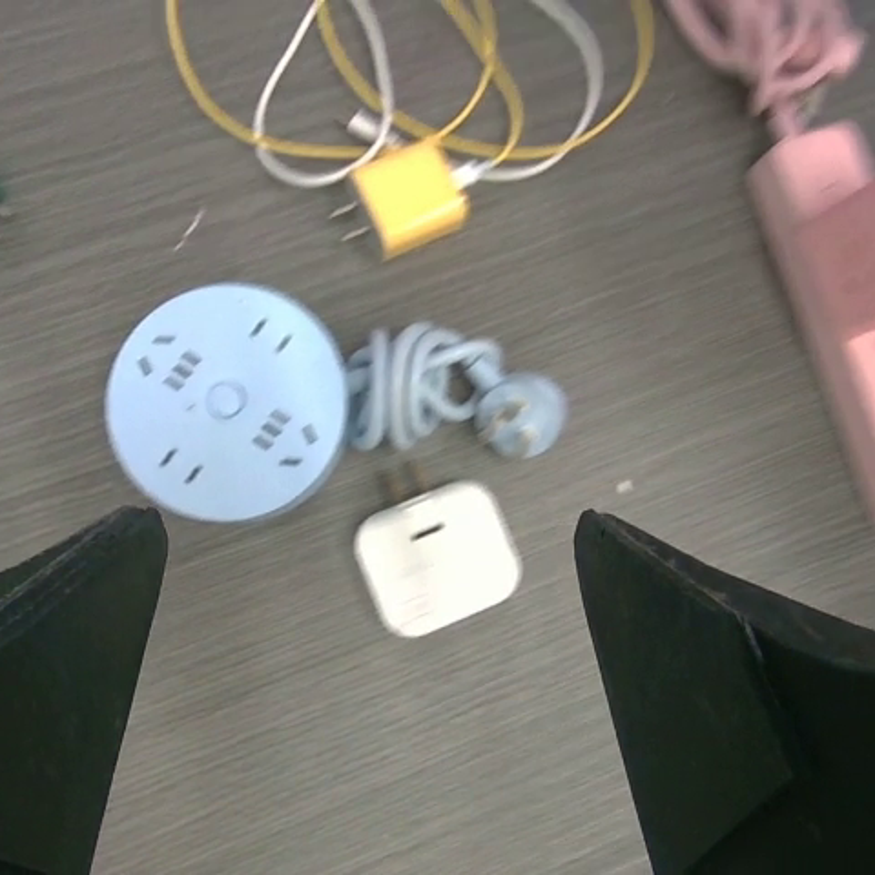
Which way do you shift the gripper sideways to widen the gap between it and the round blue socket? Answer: right
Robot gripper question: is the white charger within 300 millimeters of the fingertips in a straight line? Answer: yes
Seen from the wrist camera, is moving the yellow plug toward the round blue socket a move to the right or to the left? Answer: left
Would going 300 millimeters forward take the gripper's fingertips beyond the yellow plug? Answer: yes
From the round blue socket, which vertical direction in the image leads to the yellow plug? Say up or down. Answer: up
